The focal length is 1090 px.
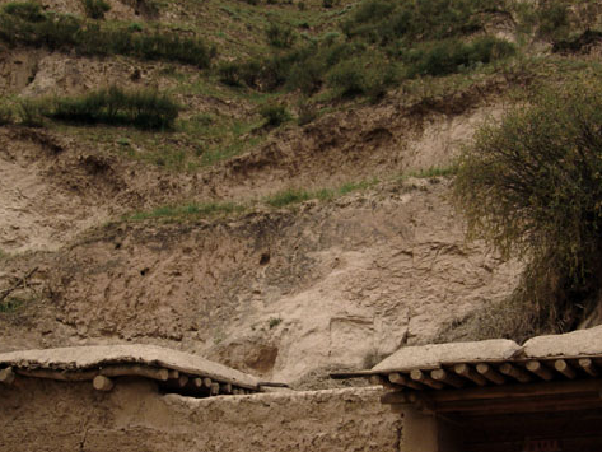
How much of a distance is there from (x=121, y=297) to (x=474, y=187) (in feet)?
27.0

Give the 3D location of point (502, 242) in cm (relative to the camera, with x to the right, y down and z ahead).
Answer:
(334, 27, 1799)

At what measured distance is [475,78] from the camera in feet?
80.5

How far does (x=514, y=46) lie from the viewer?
28.7 metres

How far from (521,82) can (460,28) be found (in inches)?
310

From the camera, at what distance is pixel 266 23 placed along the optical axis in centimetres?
4480

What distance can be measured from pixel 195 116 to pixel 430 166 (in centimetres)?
1034

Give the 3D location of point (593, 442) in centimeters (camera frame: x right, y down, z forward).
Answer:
(322, 237, 1177)

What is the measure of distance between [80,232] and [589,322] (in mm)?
14117

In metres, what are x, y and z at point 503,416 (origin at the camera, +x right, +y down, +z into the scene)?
(1.99, 1.87, 10.56)

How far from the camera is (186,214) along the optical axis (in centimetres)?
2314

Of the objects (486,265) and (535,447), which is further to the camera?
(486,265)

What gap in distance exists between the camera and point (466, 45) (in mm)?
28116

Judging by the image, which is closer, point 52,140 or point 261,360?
point 261,360

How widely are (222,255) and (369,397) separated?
40.2 ft

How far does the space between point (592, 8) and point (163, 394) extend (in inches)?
881

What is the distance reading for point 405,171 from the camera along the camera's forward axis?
23577 millimetres

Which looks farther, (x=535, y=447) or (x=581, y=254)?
(x=581, y=254)

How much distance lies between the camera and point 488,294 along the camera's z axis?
18937 mm

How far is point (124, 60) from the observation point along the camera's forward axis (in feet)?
113

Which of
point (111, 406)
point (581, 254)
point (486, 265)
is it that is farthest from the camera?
point (486, 265)

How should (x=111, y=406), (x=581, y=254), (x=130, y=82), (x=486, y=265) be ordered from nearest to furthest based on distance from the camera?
1. (x=111, y=406)
2. (x=581, y=254)
3. (x=486, y=265)
4. (x=130, y=82)

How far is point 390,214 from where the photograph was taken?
20.8 metres
